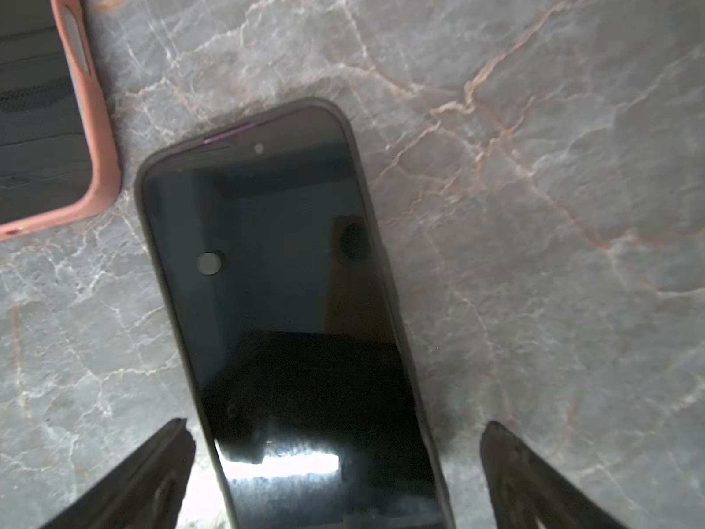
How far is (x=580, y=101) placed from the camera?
101 millimetres

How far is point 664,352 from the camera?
0.105 m

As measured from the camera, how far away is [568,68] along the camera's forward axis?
101 millimetres

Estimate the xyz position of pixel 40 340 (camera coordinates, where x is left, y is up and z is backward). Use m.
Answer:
(0.118, -0.027, -0.106)

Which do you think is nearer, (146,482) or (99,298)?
(146,482)

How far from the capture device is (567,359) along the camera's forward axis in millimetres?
105

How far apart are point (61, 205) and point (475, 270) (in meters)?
0.141

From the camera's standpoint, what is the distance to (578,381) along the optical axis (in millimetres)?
106

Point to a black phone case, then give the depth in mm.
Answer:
(279, 297), 98 mm

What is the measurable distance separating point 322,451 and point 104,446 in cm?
8.4

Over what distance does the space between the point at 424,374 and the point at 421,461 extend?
27mm

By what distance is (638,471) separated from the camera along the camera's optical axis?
0.107 metres

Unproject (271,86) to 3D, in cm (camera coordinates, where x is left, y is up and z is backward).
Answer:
(2.8, 5.7, -10.1)

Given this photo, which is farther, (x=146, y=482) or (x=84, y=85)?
(x=84, y=85)

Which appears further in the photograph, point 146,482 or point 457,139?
point 457,139

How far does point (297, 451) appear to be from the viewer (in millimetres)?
102

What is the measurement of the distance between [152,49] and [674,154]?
0.179 metres

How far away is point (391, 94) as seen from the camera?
101 millimetres
